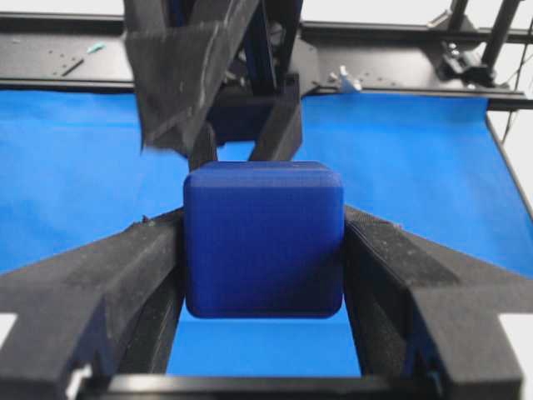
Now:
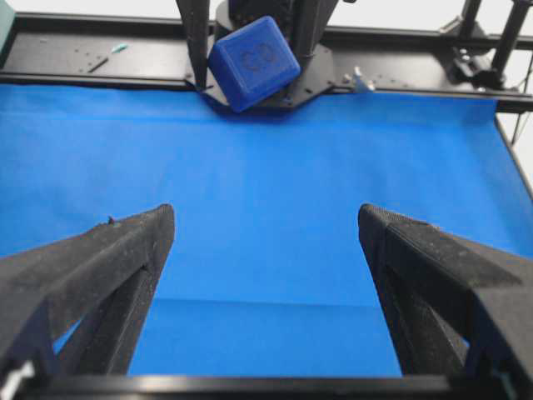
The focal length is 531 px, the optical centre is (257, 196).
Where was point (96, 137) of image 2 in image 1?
[70, 146]
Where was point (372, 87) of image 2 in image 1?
[359, 87]
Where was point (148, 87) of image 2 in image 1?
[125, 90]
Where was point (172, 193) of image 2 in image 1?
[150, 205]
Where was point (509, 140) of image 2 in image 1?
[500, 140]
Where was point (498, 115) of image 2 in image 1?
[489, 114]
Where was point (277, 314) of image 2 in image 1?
[260, 334]
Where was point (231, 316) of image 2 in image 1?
[212, 337]
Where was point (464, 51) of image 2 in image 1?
[453, 46]
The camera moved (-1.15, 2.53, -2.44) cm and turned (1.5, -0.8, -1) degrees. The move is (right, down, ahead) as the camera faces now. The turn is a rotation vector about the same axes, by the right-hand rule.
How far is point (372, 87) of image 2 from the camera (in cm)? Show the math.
Match in image 1: (359, 87)
Lens distortion: small
Without the rotation = (359, 87) rotated by (-1.5, 0.8, 1) degrees = (368, 103)
Shift in y = 103 − 87 = 16 px
Pixels from centre = 103 − 196 = -93 px
Depth = (focal length × move down − pixels from centre × move ahead) / shift = (531 × 2.53 − (-93) × (-2.44)) / 16 = (1343.43 − 226.92) / 16 = 1116.51 / 16 = 69.8 cm
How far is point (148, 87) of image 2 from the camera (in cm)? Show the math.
Match in image 1: (125, 90)
Lens distortion: small
Without the rotation = (125, 90) rotated by (-1.5, 0.8, 1) degrees = (135, 103)
Shift in y = 103 − 87 = 16 px
Pixels from centre = 103 − 196 = -93 px
Depth = (focal length × move down − pixels from centre × move ahead) / shift = (531 × 2.53 − (-93) × (-2.44)) / 16 = (1343.43 − 226.92) / 16 = 1116.51 / 16 = 69.8 cm
